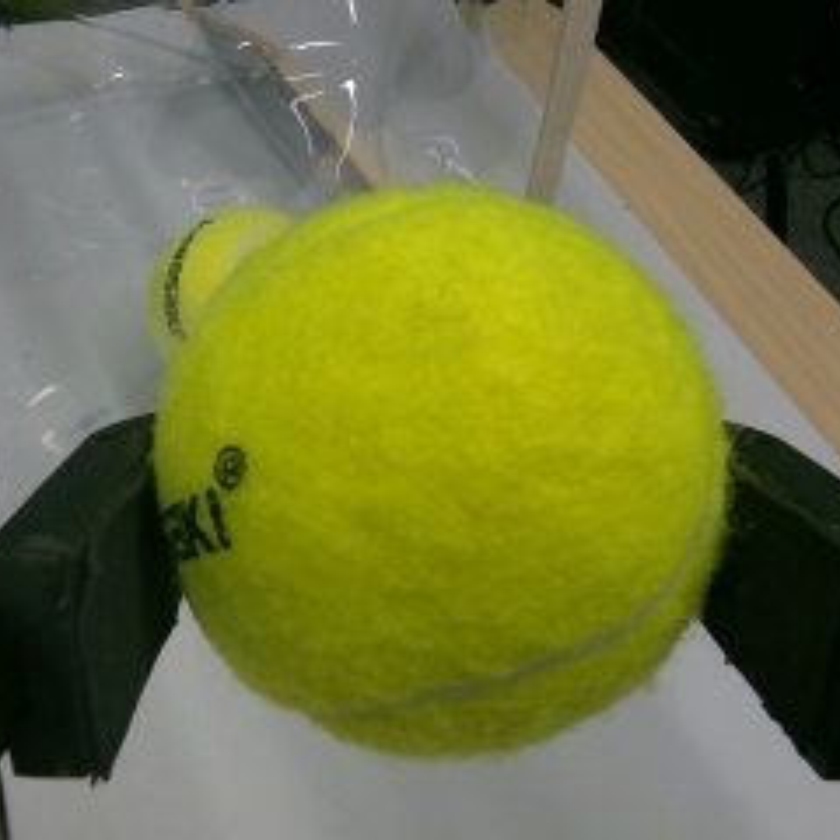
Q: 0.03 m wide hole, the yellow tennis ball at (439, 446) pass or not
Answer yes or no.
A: no
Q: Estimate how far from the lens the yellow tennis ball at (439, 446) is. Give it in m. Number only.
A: 0.066
